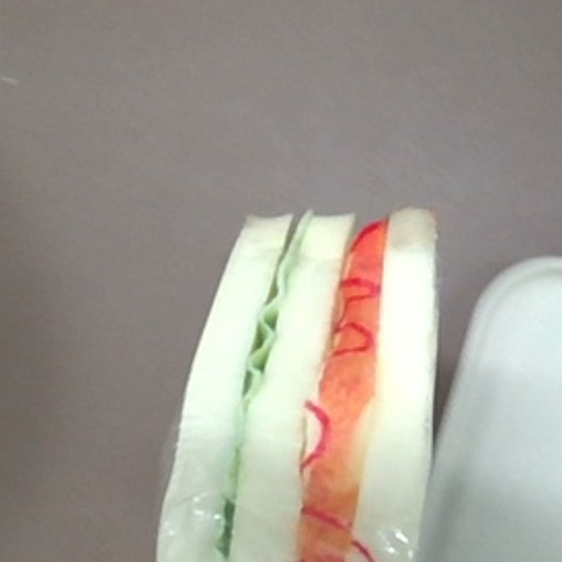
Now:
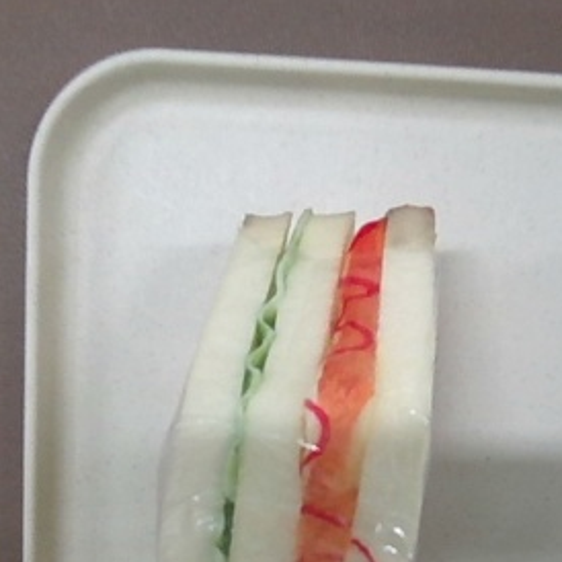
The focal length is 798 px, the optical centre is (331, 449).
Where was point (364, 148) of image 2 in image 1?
out of view
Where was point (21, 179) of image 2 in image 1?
[464, 309]
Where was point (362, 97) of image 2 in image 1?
out of view
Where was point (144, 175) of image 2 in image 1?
[542, 325]
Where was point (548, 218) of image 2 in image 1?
out of view
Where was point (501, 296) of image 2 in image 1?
out of view
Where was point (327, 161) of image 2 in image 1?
out of view
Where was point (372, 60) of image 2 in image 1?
out of view
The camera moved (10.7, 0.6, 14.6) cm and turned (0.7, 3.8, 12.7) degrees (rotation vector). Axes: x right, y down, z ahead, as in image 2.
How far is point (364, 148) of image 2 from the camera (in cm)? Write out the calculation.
In image 1: out of view, so can't triangulate
Estimated depth ≈ 21.3 cm
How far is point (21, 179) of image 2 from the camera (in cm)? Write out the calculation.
In image 1: (464, 309)
Lens distortion: small
Without the rotation = (464, 309) rotated by (-0.7, -3.8, -12.7) degrees = (378, 300)
Parallax in x = 378 − 21 = 357 px
Pixels from centre = 378 − 331 = 47 px
Depth = (focal length × move right − pixels from centre × move ahead) ÷ parallax = (798 × 10.7 − 47 × 14.6) ÷ 357 = (8538.6 − 686.2) ÷ 357 = 7852.4 ÷ 357 = 22.0 cm
